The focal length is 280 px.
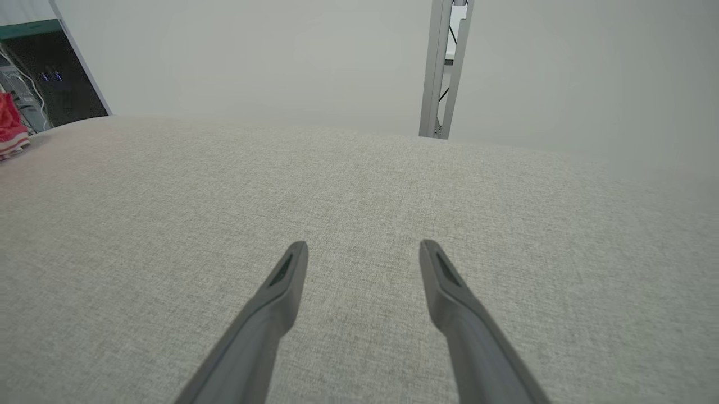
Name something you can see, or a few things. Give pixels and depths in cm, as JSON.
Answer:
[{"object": "grey metal post", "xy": [438, 66], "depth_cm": 54.1}]

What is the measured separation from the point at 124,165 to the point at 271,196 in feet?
0.59

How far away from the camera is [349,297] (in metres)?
0.15

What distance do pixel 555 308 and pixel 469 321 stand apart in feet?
0.35

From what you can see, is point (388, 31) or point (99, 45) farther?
point (99, 45)

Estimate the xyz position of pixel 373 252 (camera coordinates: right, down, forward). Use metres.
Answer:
(0.009, 0.018, 0.174)

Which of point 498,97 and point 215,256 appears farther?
point 498,97

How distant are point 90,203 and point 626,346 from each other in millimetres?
374

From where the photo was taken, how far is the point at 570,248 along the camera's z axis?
17.7cm

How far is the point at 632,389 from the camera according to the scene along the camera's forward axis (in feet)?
0.37

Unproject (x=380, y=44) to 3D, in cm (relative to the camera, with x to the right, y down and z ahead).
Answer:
(4.2, -35.3, 54.0)

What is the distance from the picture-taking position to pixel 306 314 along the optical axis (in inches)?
5.62

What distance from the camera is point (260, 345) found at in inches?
2.63

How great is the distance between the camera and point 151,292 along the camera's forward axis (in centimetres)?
15.5

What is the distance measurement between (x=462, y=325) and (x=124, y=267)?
0.20 m

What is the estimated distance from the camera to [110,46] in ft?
2.31

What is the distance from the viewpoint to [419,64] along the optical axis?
1.784 feet

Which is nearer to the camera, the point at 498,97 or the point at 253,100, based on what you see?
the point at 498,97
